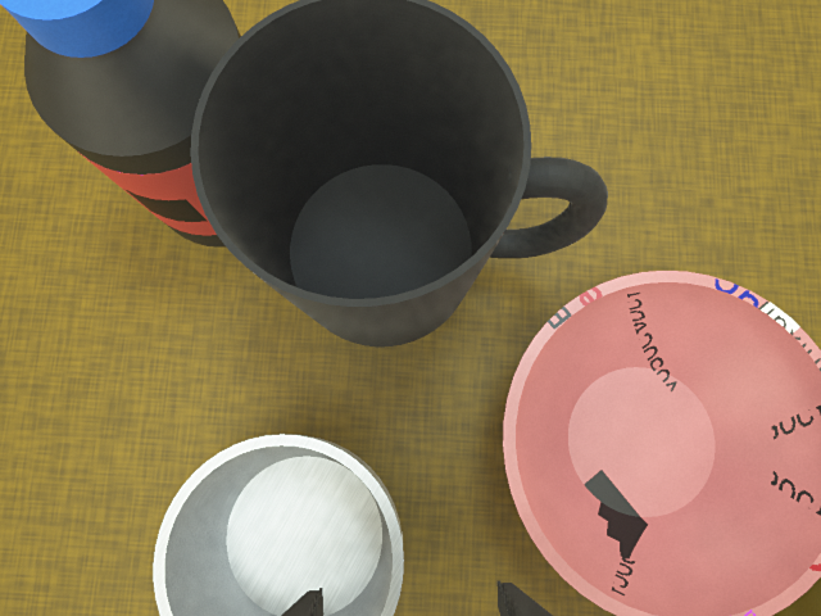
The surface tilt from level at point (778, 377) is 56°.
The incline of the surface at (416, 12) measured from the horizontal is 88°.
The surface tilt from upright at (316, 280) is 90°.
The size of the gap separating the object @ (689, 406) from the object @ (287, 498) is 3.4 cm.
